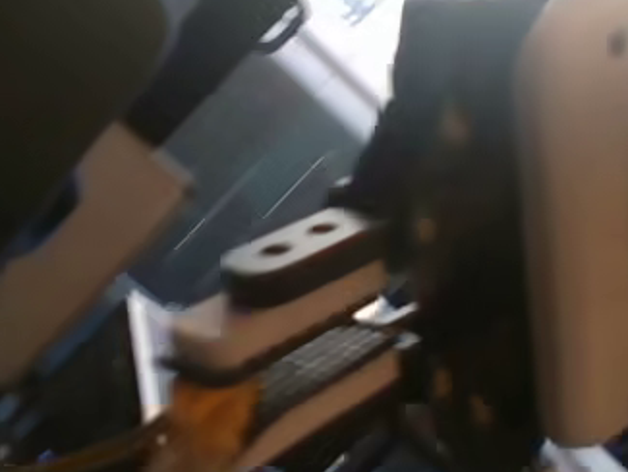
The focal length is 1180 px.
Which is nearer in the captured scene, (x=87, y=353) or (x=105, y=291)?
(x=87, y=353)

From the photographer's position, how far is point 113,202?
2298 millimetres

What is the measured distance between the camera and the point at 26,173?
1698 millimetres

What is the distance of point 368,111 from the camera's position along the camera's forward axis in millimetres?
2997

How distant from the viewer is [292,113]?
3004 mm

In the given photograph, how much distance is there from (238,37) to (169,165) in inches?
13.80

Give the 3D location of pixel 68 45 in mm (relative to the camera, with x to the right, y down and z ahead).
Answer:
(-344, -268, 1676)

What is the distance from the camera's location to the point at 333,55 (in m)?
2.949

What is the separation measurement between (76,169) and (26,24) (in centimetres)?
23.5

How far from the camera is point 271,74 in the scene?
9.798 ft

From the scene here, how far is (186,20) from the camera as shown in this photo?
2482 millimetres

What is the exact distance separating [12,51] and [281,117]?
1390 millimetres

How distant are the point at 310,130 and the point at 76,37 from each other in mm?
1369

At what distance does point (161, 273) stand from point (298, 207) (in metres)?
0.408

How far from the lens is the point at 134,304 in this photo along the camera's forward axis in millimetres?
2039

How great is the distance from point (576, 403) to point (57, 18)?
1.551 m

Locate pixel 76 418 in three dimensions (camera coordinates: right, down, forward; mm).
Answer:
(-382, 294, 1946)

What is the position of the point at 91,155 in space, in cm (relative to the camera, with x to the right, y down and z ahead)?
(-42.3, -15.3, 227.2)

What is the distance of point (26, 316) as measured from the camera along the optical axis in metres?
2.360
